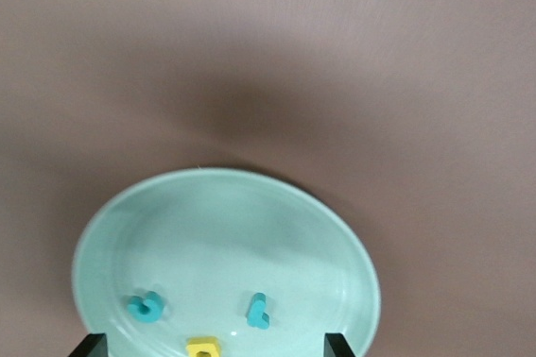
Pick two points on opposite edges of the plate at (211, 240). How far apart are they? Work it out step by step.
Real span ~ 19.4 cm
Edges: (74, 289), (378, 289)
Span in pixels = 378 - 74 = 304 px
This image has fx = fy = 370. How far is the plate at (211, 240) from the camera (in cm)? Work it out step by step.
Depth = focal length * real span / span in pixels = 370 * 19.4 / 304 = 23.6 cm
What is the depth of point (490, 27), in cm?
17.5
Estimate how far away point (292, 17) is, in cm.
18.2
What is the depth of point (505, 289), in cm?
24.1
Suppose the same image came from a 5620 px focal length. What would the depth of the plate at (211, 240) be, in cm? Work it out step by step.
Depth = focal length * real span / span in pixels = 5620 * 19.4 / 304 = 358.6 cm
